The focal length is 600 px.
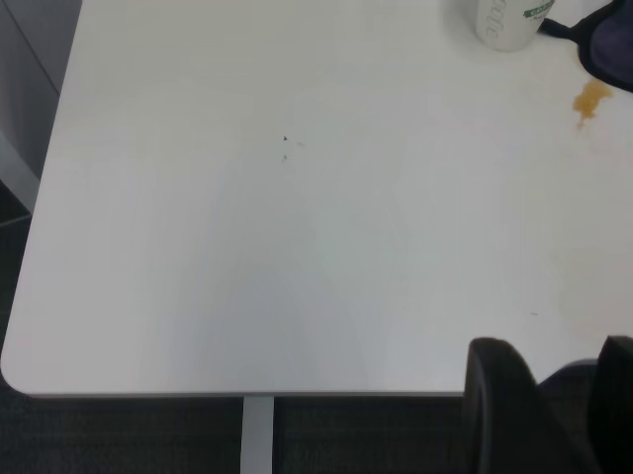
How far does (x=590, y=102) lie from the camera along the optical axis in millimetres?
583

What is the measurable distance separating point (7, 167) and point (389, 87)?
384 millimetres

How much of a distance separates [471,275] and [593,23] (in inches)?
12.54

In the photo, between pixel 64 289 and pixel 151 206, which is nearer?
pixel 64 289

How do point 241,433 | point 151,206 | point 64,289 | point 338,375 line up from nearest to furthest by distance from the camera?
1. point 338,375
2. point 64,289
3. point 151,206
4. point 241,433

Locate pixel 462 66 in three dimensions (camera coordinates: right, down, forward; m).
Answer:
(0.138, -0.177, 0.605)

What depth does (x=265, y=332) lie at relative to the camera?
0.486 metres

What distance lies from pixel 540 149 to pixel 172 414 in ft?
3.671

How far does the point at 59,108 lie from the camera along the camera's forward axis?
590 millimetres

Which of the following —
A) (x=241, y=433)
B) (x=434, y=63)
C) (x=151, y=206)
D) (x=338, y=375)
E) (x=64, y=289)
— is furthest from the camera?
(x=241, y=433)

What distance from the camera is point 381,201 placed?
0.538 meters

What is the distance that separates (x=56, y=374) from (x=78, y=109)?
0.260 m

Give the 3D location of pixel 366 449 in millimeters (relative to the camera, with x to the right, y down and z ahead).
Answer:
(96, 459, 1354)

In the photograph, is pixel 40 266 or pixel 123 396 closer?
pixel 123 396

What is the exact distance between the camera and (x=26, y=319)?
49.6cm

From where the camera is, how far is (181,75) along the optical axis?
0.605 metres

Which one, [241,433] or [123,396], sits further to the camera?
[241,433]

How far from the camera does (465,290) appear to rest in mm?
499

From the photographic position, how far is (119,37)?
629 millimetres

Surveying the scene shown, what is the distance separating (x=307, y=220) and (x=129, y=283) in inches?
6.25

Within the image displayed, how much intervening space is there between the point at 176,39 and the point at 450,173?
31.3cm

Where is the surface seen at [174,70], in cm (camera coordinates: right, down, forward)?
(-14.8, -17.4, 60.8)

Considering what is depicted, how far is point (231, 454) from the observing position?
1364 millimetres
